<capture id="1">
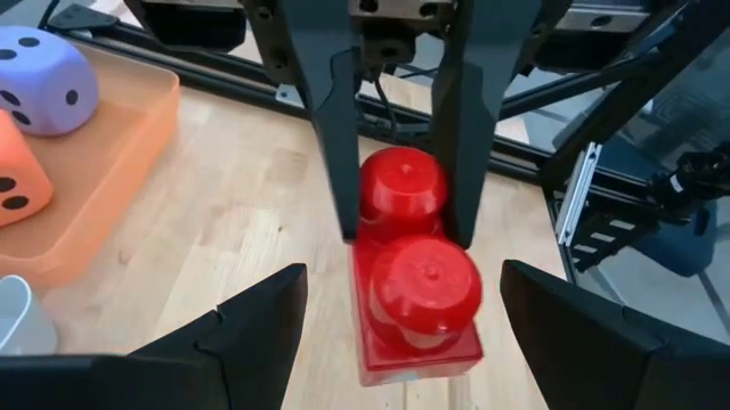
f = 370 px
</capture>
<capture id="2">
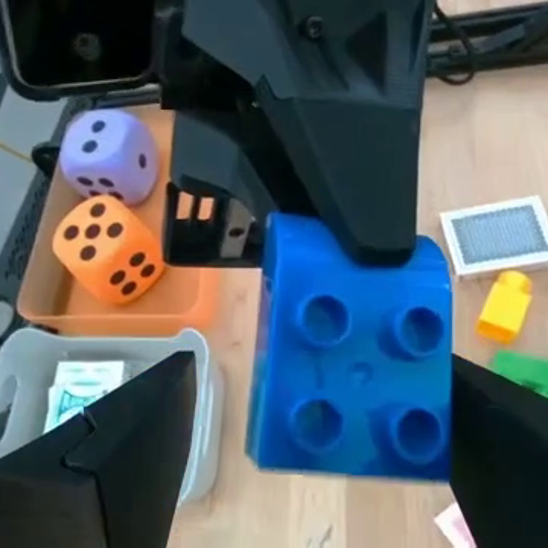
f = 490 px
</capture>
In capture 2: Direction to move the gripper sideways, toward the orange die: left.
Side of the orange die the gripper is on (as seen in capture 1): right
